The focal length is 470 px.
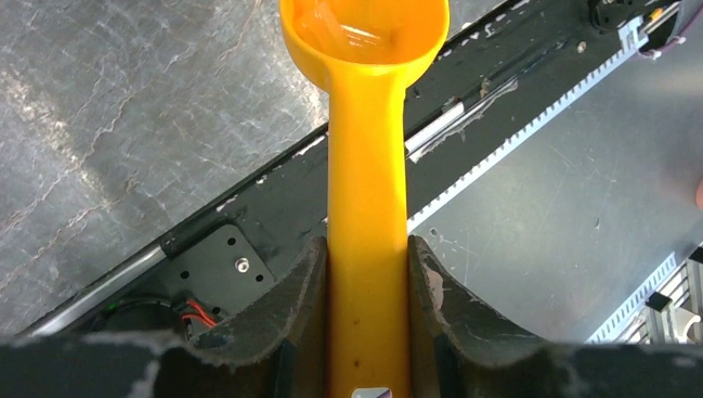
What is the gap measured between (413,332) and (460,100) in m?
0.352

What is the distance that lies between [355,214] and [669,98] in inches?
24.19

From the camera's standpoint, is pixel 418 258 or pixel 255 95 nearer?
pixel 418 258

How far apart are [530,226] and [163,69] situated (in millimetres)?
400

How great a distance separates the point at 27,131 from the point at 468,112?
13.30 inches

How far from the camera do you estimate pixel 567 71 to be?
18.58 inches

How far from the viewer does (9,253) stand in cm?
30.4

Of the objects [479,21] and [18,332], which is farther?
[479,21]

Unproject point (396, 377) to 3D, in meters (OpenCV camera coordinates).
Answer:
(0.011, 0.044, 0.116)

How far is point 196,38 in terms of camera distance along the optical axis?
0.313m

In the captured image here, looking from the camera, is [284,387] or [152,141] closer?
[284,387]

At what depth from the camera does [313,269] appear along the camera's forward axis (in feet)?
0.359

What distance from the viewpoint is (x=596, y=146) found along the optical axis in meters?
0.530

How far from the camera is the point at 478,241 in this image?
485 millimetres

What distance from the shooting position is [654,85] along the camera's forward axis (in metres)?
0.548

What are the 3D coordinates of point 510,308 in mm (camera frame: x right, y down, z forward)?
(187, 127, 542)

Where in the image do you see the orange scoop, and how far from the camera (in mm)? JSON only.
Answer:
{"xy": [367, 169], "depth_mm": 133}

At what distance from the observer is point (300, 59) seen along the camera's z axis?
15.5cm
